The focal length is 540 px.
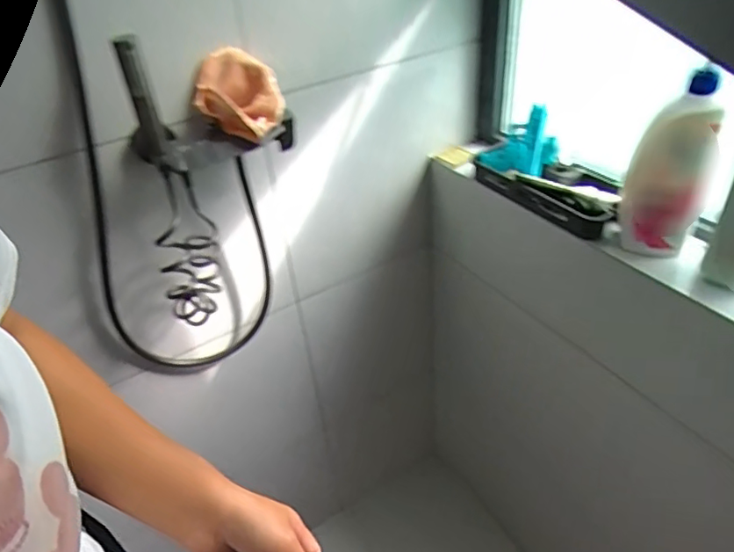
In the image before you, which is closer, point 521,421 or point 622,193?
point 622,193

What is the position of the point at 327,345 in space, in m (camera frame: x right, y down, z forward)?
(-0.091, 0.161, 1.270)

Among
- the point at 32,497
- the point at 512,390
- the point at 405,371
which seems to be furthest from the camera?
the point at 405,371

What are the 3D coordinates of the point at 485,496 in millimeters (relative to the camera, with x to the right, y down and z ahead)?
(314, 581, 1437)

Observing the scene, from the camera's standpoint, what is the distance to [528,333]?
3.463 feet

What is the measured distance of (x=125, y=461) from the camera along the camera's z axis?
0.447 m

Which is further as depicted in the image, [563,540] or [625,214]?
[563,540]

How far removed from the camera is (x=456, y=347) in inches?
50.72

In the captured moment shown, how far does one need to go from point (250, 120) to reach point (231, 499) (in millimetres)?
476

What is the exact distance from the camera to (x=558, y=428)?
1147 mm

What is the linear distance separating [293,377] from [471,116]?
0.706 meters

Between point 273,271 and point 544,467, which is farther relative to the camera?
point 544,467

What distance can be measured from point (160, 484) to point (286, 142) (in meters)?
0.518

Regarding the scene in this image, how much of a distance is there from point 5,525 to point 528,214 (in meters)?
0.803

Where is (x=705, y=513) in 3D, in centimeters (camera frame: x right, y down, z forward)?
(55.8, 39.2, 89.7)

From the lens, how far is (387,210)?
1.300 meters

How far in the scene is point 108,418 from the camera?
45.0 cm

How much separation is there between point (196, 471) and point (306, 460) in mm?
994

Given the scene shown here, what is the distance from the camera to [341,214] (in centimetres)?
139.5

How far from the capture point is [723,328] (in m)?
0.673

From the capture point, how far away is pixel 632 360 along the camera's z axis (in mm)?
851

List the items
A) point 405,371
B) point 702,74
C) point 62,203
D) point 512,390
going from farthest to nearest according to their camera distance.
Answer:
point 405,371 > point 512,390 > point 62,203 > point 702,74

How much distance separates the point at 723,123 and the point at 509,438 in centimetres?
88.8
